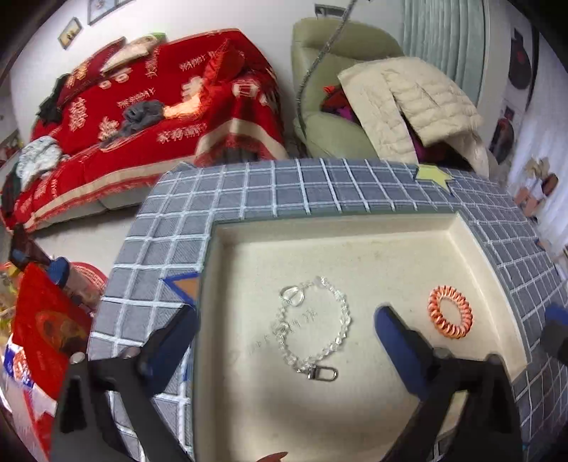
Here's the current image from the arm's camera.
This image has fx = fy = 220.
Operator: Could you estimate how far the point at (x=387, y=172) is from the camera? [inches]
Robot: around 14.5 inches
Operator: What's the 3D distance the point at (x=312, y=278) to the point at (x=358, y=98)? [inches]
Robot: around 25.9 inches
Operator: Is the point at (x=106, y=222) more distant from the camera than 20 inches? Reply YES or NO.
Robot: YES
Operator: Which sits further from the lens, the point at (x=294, y=186) or the point at (x=374, y=370)?
Robot: the point at (x=294, y=186)
Operator: Hey, which is nearer the camera, the point at (x=312, y=278) or the point at (x=238, y=399)?
Robot: the point at (x=238, y=399)
Operator: Find out if the point at (x=358, y=98) is farther than 50 inches from the camera
Reply YES or NO.
Robot: NO
Operator: Checking: how far is the point at (x=294, y=186) from the point at (x=387, y=172)? [inches]
Robot: around 7.4 inches
